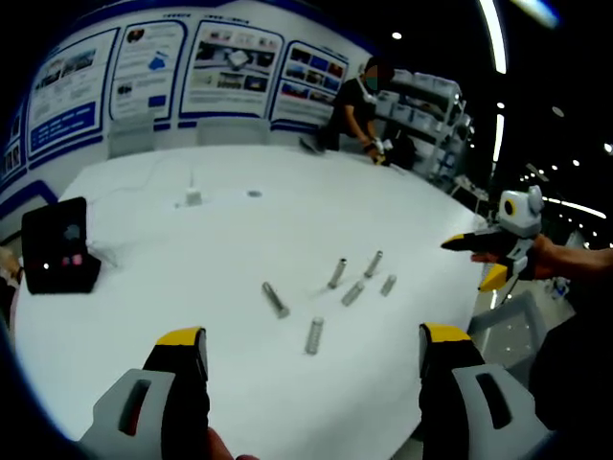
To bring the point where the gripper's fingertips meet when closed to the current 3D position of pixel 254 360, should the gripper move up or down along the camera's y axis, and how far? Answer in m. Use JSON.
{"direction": "down", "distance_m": 0.090}

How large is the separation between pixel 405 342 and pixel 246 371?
236 millimetres

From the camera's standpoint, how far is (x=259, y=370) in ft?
0.63

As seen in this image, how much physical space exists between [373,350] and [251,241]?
28.3cm

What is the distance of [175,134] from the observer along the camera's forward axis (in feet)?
4.90

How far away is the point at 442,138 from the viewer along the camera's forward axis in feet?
5.56

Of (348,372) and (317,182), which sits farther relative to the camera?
(317,182)

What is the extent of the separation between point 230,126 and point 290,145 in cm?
165.0

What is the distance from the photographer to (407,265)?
434 mm

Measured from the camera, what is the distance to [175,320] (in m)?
0.21

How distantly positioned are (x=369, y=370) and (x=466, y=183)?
6.17 meters

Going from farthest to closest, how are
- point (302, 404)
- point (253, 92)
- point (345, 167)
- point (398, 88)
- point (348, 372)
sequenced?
point (398, 88) → point (253, 92) → point (345, 167) → point (348, 372) → point (302, 404)

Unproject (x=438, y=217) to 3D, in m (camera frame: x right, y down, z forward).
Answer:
(0.603, -0.083, 0.816)

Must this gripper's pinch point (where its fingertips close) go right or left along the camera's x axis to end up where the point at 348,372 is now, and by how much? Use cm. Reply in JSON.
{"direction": "right", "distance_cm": 4.5}

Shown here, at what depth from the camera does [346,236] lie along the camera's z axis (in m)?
0.47

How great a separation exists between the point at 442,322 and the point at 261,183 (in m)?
0.60

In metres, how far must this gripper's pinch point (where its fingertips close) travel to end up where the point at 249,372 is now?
0.14

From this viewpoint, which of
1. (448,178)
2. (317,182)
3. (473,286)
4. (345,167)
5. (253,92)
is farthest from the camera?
(448,178)

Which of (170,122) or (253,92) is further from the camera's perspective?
(253,92)

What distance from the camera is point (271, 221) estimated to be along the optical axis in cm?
44.5

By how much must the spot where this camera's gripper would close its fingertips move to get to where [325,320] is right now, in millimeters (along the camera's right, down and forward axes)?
(19, 65, 159)

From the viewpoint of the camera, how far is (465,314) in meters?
0.33

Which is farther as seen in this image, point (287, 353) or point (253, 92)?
point (253, 92)

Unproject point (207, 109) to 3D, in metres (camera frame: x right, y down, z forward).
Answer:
(-1.007, -1.232, 1.541)

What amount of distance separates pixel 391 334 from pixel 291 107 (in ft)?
8.14

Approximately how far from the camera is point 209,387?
0.509 feet

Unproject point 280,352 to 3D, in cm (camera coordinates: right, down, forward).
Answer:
(-3.6, 14.4, 21.9)
